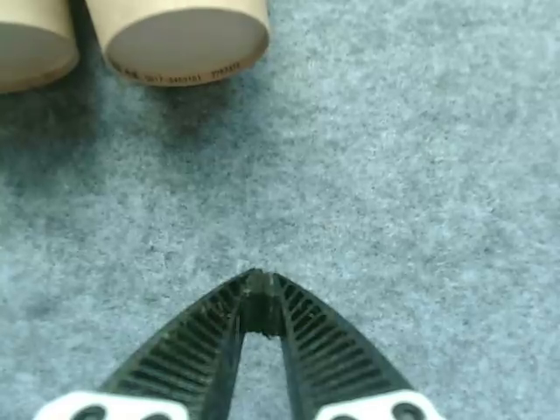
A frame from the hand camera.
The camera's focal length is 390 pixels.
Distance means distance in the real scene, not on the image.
<question>Measure the straight-line distance from the spot at x=485, y=216 to the spot at x=150, y=71.</question>
<answer>127 millimeters</answer>
<question>Now determine: the spot at x=150, y=71 or the spot at x=485, y=216, which is farther from the camera?</question>
<answer>The spot at x=485, y=216</answer>
<question>need distance the spot at x=324, y=232 to the spot at x=171, y=14</question>
<answer>85 millimeters</answer>
<question>For this image, is the spot at x=149, y=194 less than 80 millimeters away from the camera?</question>
<answer>No</answer>
<question>In terms of distance to the camera, which is greater: the spot at x=244, y=294 or the spot at x=344, y=167?</question>
<answer>The spot at x=344, y=167</answer>
<question>is the camera less than 310 millimeters away from the spot at x=324, y=232</question>
<answer>Yes</answer>
<question>What is the distance between the camera and the spot at x=171, y=14?</question>
<answer>103 millimeters</answer>
